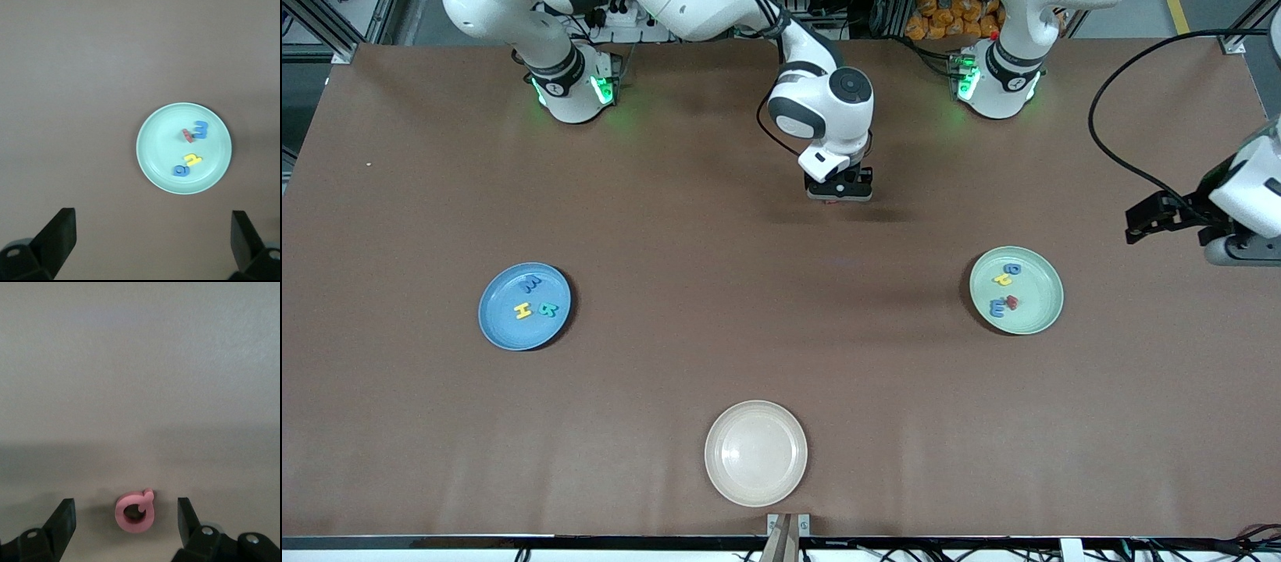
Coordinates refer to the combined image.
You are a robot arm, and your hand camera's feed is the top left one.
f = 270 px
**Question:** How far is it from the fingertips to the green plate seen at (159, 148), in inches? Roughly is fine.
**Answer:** 16

